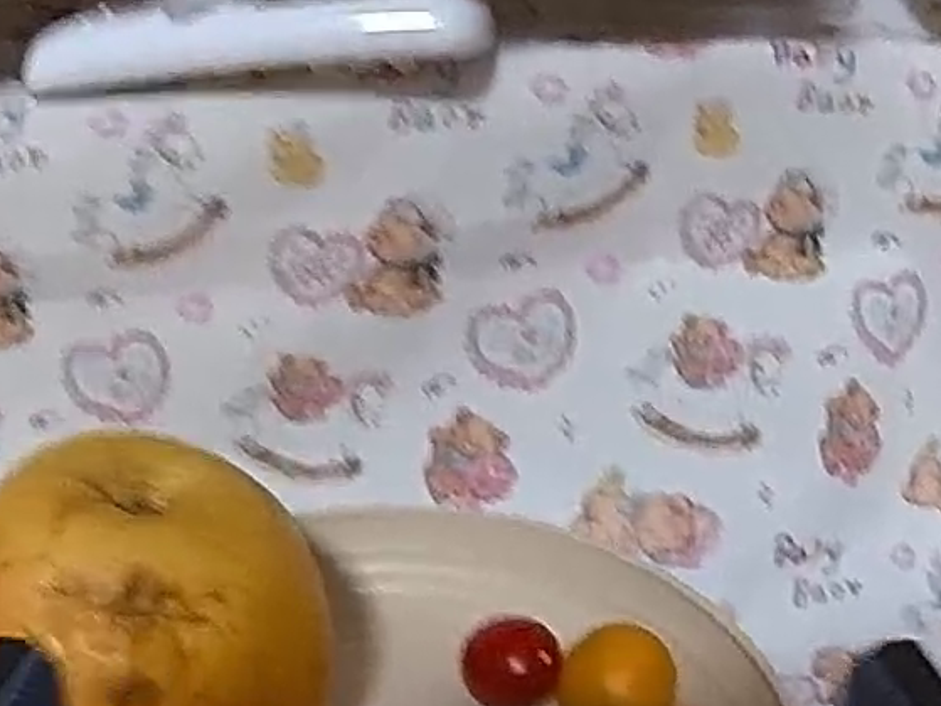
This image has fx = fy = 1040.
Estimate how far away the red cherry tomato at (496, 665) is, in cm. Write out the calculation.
Real size: about 2.5 cm
Opposite edges: (460, 665), (563, 665)
Apparent size = 563 - 460 = 103 px
Distance = focal length * real size / apparent size = 1040 * 2.5 / 103 = 25.2 cm
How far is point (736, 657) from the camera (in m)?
0.226
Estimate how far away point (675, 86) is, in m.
0.306
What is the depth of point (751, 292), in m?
0.330
